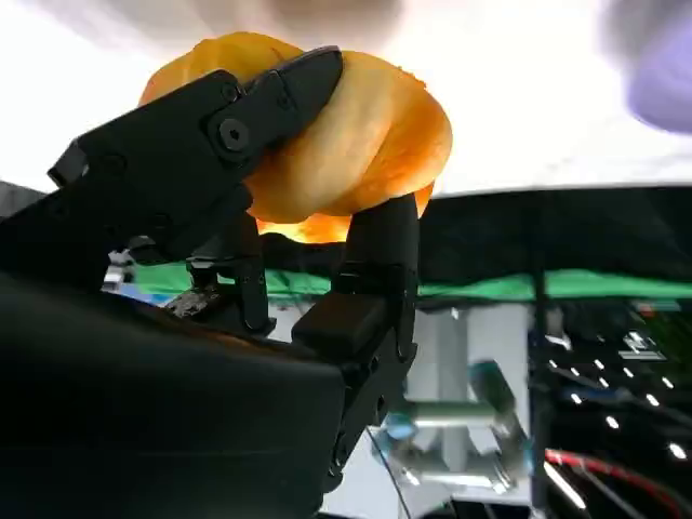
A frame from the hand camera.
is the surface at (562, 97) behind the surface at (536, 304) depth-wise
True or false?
false
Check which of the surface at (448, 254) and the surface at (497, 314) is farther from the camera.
the surface at (497, 314)
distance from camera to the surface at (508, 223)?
718 mm
